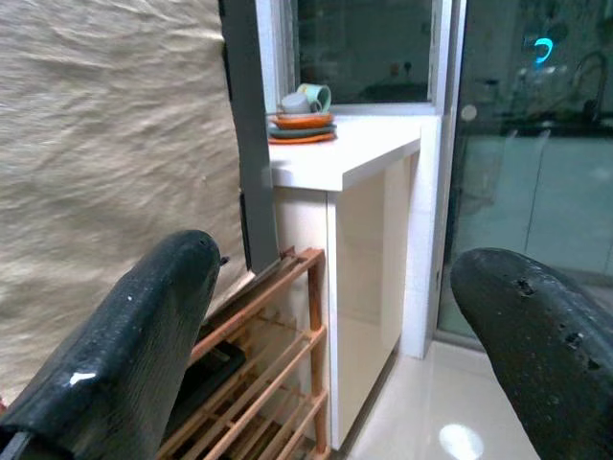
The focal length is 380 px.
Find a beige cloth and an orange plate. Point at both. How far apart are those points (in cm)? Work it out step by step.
Beige cloth: at (120, 150), depth ≈ 38.4 cm
Orange plate: at (318, 120), depth ≈ 94.8 cm
Gap across the image ≈ 29.0 cm
Depth gap = 94.8 - 38.4 = 56.4 cm
Distance = √(gap across the image² + depth gap²) = √(29.0² + 56.4²) = 63.4 cm
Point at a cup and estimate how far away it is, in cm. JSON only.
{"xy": [318, 95], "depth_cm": 96.1}
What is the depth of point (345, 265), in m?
0.766
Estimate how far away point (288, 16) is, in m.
1.138
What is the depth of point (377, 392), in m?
1.101
